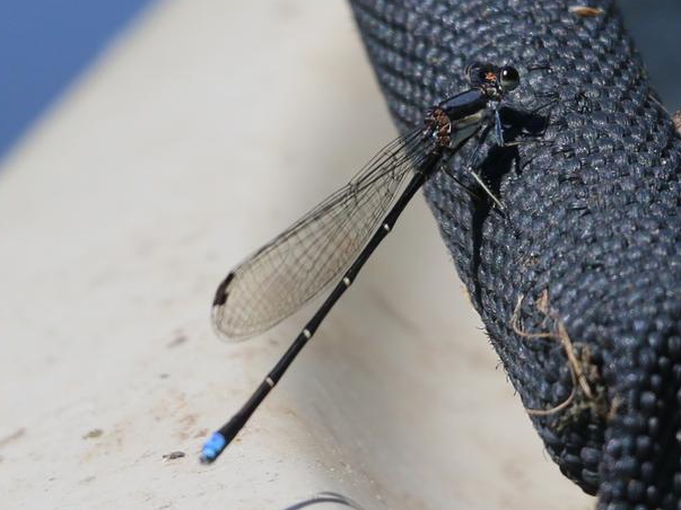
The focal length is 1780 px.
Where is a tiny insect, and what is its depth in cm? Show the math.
Position in the image: (347, 229)
Endpoints: (201, 459), (503, 67)
Size in pixels = sqrt((503 - 201)^2 + (459 - 67)^2) = 495 px
Physical size: about 3.9 cm
Distance = focal length * physical size / size in pixels = 1780 * 3.9 / 495 = 14.0 cm
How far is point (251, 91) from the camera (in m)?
0.164
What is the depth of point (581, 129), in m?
0.116
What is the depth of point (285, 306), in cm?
14.0
